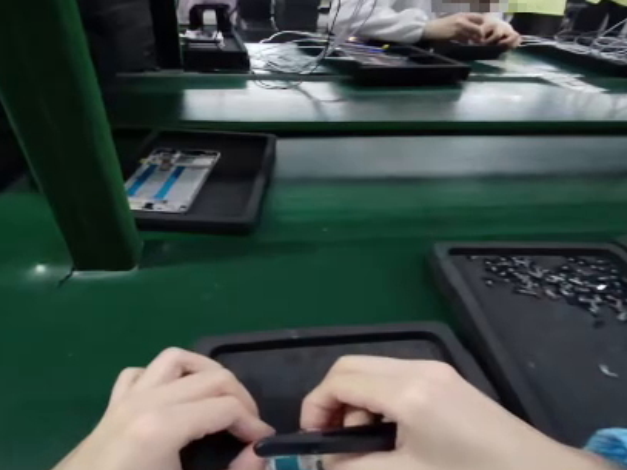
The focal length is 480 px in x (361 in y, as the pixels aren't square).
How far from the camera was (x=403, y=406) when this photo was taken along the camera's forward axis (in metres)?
0.193

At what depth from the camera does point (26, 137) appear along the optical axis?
0.849ft

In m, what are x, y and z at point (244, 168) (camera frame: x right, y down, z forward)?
(-0.077, -0.097, 0.526)

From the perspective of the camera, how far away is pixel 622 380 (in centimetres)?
29.0

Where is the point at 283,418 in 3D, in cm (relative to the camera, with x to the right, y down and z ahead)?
(-1.6, 12.8, 25.7)

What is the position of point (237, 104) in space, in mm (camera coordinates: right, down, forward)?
(-155, -348, 953)

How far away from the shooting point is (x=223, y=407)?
0.204 meters

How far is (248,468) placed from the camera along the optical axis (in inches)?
7.96

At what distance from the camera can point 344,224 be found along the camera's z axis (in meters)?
0.448

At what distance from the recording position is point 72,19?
240 mm

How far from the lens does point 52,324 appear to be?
310mm

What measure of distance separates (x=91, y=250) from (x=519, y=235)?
346 millimetres

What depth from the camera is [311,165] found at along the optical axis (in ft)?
1.998
